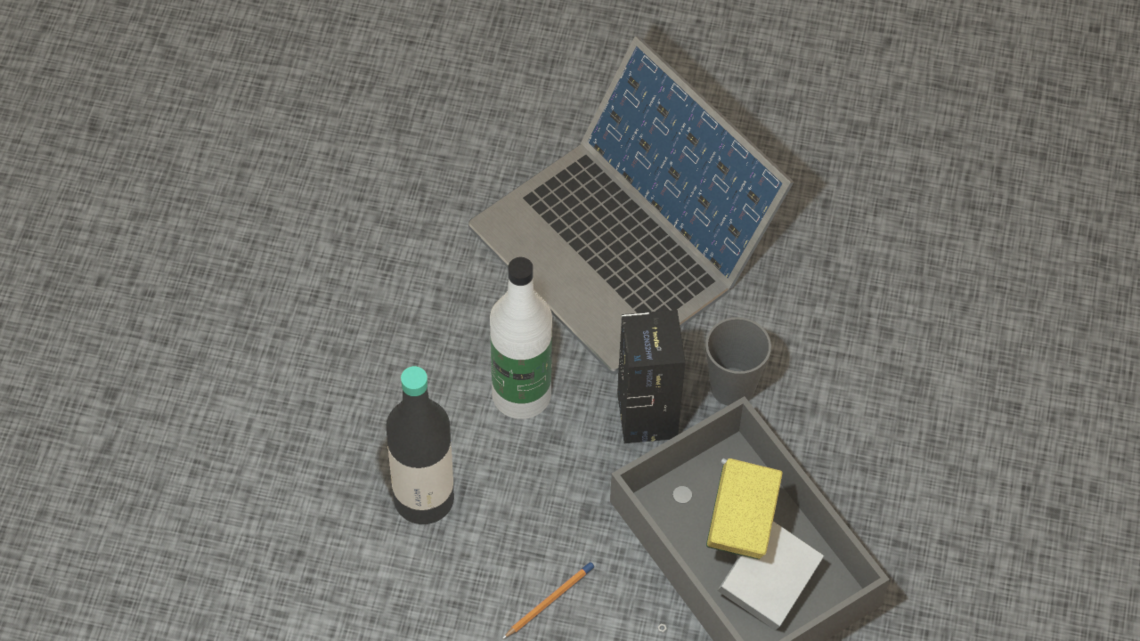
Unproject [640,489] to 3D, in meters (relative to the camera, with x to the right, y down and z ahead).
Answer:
(0.089, 0.212, 3.153)

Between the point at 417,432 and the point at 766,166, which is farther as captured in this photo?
the point at 766,166

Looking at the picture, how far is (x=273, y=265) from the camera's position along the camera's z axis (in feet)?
10.896

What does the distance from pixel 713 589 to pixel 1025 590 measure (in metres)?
0.383

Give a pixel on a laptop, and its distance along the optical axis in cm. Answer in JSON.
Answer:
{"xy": [639, 208], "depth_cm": 336.0}

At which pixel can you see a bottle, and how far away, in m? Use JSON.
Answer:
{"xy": [419, 452], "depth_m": 2.967}

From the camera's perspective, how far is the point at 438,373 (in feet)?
10.628

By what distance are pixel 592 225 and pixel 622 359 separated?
0.966 ft

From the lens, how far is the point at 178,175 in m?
3.393

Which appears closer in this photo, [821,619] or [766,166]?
[821,619]

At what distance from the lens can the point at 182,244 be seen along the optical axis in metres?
3.337

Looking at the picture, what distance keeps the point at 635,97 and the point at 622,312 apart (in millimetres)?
290

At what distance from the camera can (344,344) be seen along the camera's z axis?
3260mm

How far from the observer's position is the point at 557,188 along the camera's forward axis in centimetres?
337.6

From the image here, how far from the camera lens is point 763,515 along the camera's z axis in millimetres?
3028

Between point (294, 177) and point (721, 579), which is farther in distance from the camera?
point (294, 177)

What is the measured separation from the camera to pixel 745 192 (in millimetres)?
3242

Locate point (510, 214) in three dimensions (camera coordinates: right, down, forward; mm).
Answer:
(-79, -142, 3354)

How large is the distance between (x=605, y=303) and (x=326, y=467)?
0.426m
